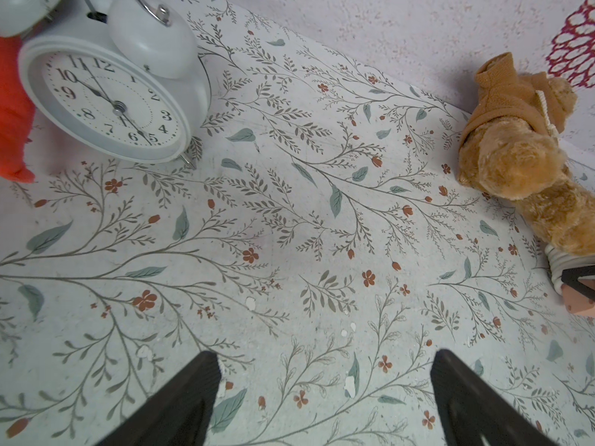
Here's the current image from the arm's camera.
Tool tip moves 40 centimeters along its heading. Still short of the bear at (532, 165) afterwards?
Nope.

Tool tip moves 6 centimeters along its heading. Still short of the alarm clock at (108, 104) afterwards?
Yep.

Right or left: which way to slide the gripper toward the alarm clock at (108, 104)?
Left.

Find the gripper displacement, left-right and up-down in the camera view, that aligns it with the bear at (532, 165). In cm, please.
Right 20.2 centimeters and up 2.2 centimeters.

